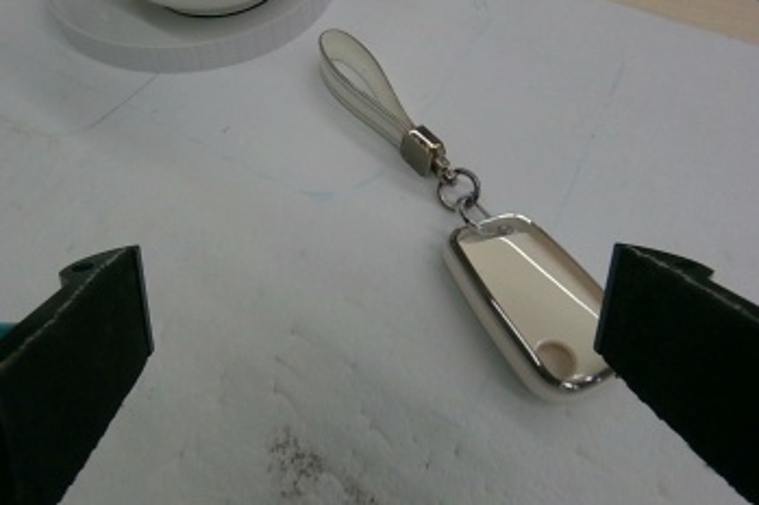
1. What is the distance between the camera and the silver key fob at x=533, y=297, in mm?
159 mm.
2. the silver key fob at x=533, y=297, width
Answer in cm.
4.0 cm.
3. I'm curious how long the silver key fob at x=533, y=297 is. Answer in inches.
2.5 in.
